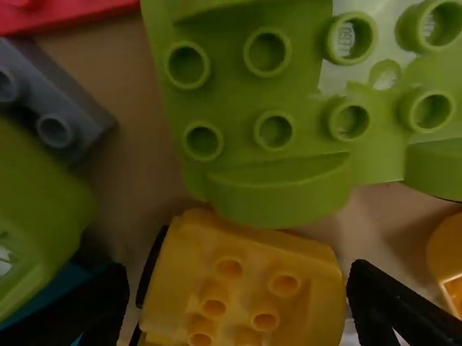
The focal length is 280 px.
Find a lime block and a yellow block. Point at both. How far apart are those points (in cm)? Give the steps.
Lime block: at (43, 209), depth ~ 6.4 cm
Yellow block: at (314, 295), depth ~ 8.2 cm
Difference in the image plane ~ 7.2 cm
Depth difference = 8.2 - 6.4 = 1.8 cm
Straight-line distance = sqrt(difference in the image plane**2 + depth difference**2) = sqrt(7.2**2 + 1.8**2) = 7.4 cm
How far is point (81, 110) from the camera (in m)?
0.077
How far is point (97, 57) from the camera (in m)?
0.078
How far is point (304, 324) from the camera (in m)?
0.083
